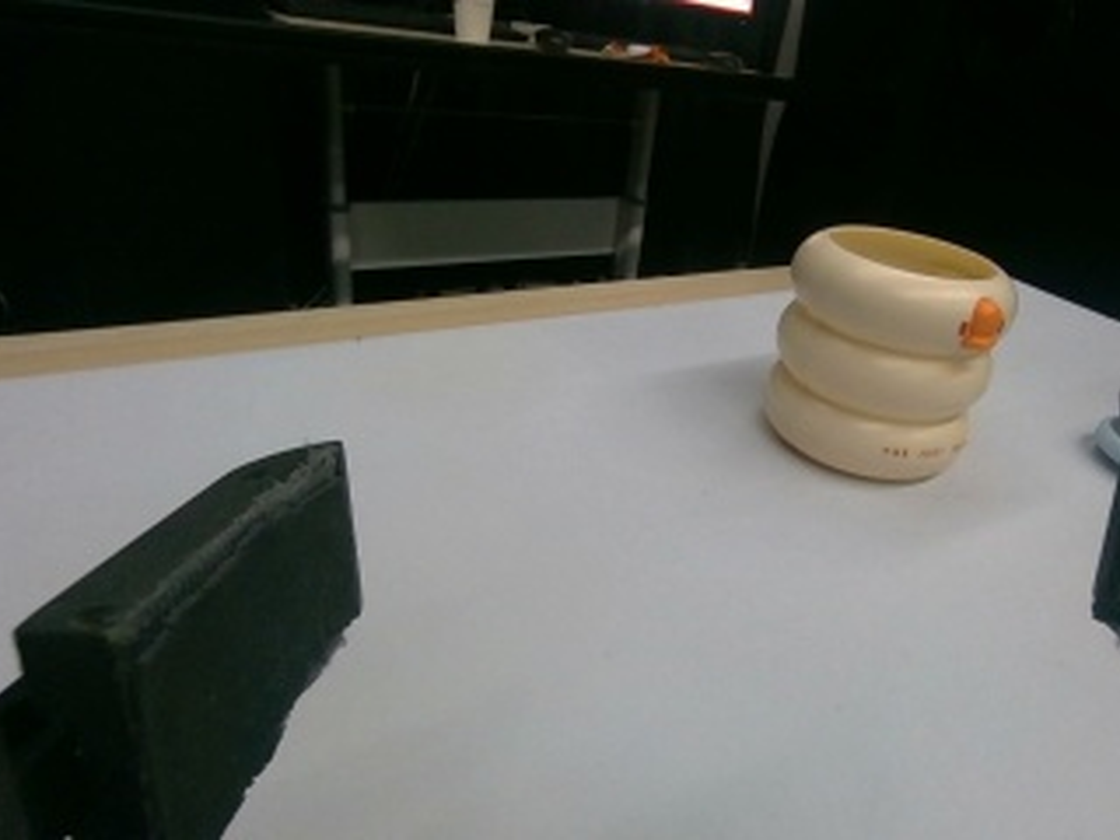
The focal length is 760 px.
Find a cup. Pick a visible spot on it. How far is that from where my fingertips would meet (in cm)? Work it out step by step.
Where the fingertips would meet: pixel (723, 470), depth ≈ 11.4 cm
Cup: pixel (887, 351), depth ≈ 32.8 cm
Ahead = object depth - fingertip depth = 32.8 - 11.4 = 21.4 cm
Right of the fingertips ≈ 8.9 cm
Down from the fingertips ≈ -3.7 cm
Total distance = sqrt(ahead^2 + right^2 + down^2) = sqrt(21.4^2 + 8.9^2 + (-3.7)^2) = 23.5 cm
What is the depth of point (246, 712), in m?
0.066
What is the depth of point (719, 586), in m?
0.280
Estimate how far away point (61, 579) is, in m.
0.235
